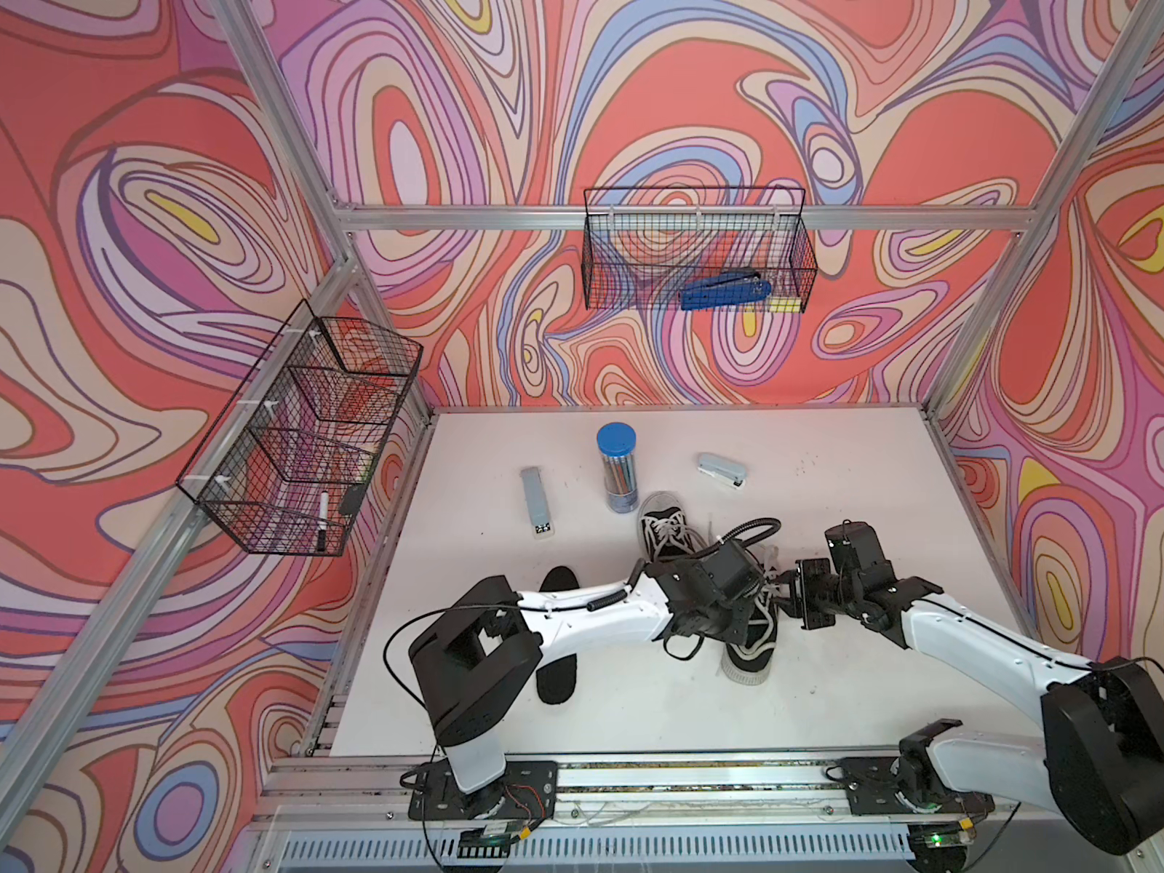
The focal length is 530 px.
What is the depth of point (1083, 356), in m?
0.823
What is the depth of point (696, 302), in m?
0.848
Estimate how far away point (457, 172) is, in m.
0.876
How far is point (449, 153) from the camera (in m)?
0.851
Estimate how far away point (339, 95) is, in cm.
78.4
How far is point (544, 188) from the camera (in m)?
0.898
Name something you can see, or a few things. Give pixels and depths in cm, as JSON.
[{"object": "grey remote control", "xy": [539, 509], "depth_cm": 97.6}, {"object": "blue object in basket", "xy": [750, 286], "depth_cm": 88.2}, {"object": "grey blue stapler", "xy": [729, 473], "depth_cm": 106.4}]
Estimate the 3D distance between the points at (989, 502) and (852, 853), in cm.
69.7
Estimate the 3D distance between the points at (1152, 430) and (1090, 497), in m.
0.138
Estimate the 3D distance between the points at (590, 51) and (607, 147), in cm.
12.5
